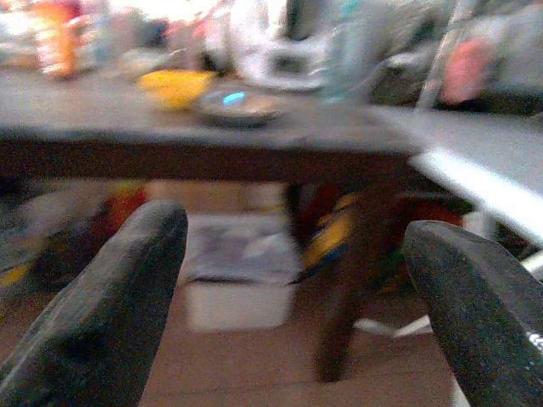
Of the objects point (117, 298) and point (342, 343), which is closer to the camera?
point (117, 298)

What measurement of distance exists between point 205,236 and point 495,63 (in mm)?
961

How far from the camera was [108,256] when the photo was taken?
71 mm

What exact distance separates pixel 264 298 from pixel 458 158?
2.135ft

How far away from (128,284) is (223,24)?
0.983m

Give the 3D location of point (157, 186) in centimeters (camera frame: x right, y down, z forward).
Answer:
(-35.3, -5.0, 102.1)

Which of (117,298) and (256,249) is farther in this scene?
(256,249)

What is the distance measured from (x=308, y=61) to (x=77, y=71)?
55.8cm

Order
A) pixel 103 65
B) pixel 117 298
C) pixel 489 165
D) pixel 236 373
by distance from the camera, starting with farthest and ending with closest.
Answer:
1. pixel 236 373
2. pixel 103 65
3. pixel 489 165
4. pixel 117 298

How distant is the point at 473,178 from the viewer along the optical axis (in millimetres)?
475

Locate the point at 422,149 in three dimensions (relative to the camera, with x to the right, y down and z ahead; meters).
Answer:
(0.254, -0.091, 0.580)

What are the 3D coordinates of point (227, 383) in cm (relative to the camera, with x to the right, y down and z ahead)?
(-12.5, 48.4, 90.2)

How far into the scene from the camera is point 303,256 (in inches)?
44.30

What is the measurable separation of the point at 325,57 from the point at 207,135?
463 millimetres

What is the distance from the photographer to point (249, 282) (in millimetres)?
941

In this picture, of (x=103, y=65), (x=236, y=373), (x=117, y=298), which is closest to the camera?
(x=117, y=298)

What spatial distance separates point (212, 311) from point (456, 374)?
3.255 ft

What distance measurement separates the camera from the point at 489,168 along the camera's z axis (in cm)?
51.8

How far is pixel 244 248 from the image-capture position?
3.307ft

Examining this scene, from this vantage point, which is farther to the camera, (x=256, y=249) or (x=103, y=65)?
(x=256, y=249)

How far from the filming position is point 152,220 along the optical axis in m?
0.085

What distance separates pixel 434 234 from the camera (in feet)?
0.287

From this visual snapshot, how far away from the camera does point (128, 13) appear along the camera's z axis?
964 millimetres
